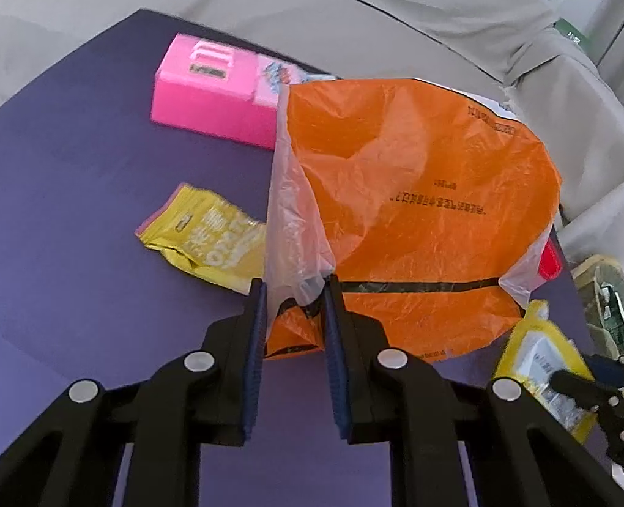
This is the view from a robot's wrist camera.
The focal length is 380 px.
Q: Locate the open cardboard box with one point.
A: I don't see the open cardboard box anywhere in the frame.
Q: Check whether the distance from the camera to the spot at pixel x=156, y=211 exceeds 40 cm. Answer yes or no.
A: no
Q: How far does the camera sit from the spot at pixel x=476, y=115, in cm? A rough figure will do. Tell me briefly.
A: It's 13 cm away.
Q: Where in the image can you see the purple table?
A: x=21, y=299
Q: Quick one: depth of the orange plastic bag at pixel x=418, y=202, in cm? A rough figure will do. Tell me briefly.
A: 13 cm.
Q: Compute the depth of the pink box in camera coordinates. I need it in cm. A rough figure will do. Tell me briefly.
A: Somewhere near 24 cm.
